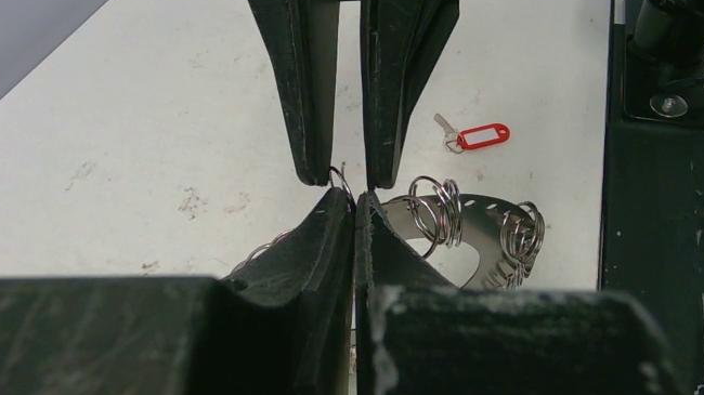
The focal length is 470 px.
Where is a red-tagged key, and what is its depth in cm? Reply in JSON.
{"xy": [482, 136], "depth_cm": 43.4}
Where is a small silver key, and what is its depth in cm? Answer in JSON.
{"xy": [451, 140], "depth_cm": 43.9}
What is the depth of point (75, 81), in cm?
59.5
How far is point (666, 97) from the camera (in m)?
0.422
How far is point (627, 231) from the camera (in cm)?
35.5
